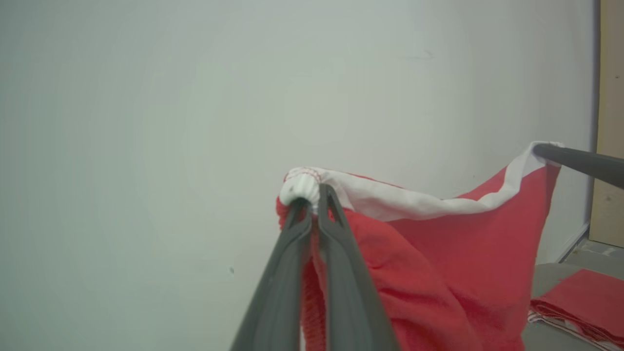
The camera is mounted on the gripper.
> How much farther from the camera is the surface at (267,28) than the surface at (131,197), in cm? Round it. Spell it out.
Six centimetres.
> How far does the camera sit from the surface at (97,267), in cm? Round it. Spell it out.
Twenty-eight centimetres.
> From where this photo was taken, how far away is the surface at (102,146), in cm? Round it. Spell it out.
Twenty-nine centimetres.
